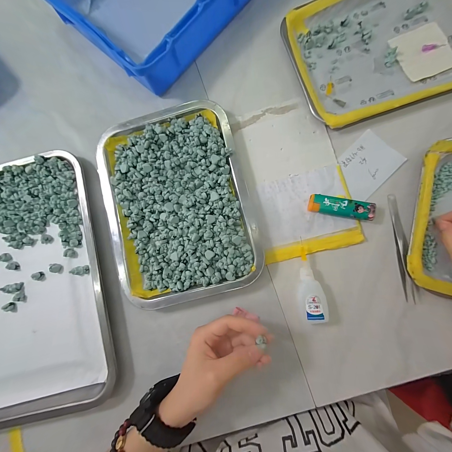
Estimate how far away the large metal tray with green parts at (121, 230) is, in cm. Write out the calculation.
Opposite edges: (155, 111), (201, 298)
Real size: about 26.3 cm
Apparent size = sqrt((201 - 155)^2 + (298 - 111)^2) = 193 px
Focal length: about 210 px
Distance from the camera = focal length * real size / apparent size = 210 * 26.3 / 193 = 28.6 cm
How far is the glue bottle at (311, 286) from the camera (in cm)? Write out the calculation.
Opposite edges: (301, 240), (321, 322)
Real size: about 10.7 cm
Apparent size = sqrt((321 - 301)^2 + (322 - 240)^2) = 84 px
Distance from the camera = focal length * real size / apparent size = 210 * 10.7 / 84 = 26.8 cm
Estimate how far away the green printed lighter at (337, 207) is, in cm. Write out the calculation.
Opposite edges: (308, 202), (375, 213)
Real size: about 8.8 cm
Apparent size = sqrt((375 - 308)^2 + (213 - 202)^2) = 68 px
Distance from the camera = focal length * real size / apparent size = 210 * 8.8 / 68 = 27.2 cm
